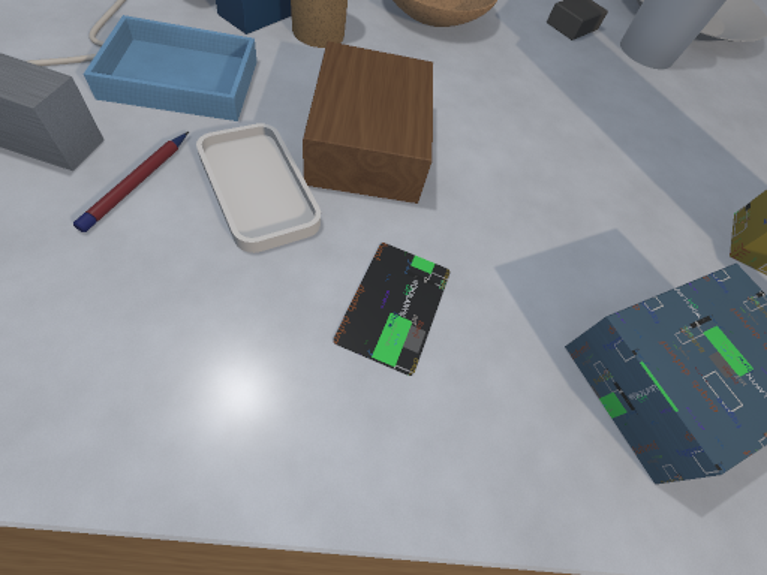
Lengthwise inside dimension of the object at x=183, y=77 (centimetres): 10.1
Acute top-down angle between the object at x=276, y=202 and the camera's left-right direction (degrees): 63
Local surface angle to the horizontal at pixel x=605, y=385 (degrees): 90
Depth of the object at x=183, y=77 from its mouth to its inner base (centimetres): 1.8
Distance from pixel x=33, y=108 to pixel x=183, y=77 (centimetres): 13.1
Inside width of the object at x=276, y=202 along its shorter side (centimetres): 5.4
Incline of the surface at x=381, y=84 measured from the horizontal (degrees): 0
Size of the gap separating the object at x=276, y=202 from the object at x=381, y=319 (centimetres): 4.4
